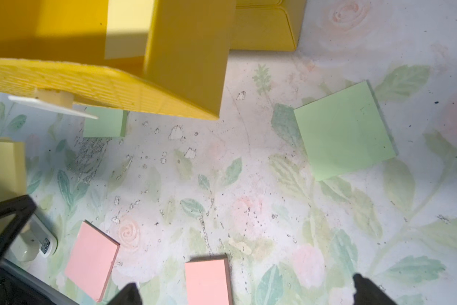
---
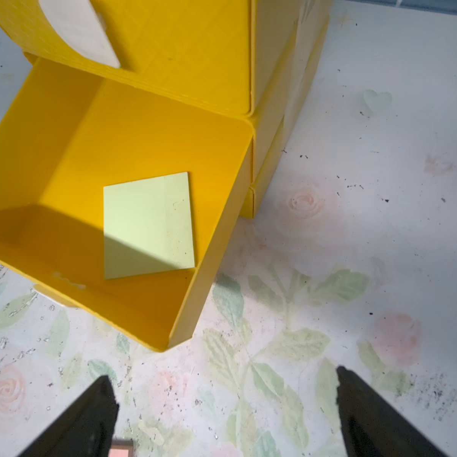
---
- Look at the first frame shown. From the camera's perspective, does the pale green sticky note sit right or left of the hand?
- right
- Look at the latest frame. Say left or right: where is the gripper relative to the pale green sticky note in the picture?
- right
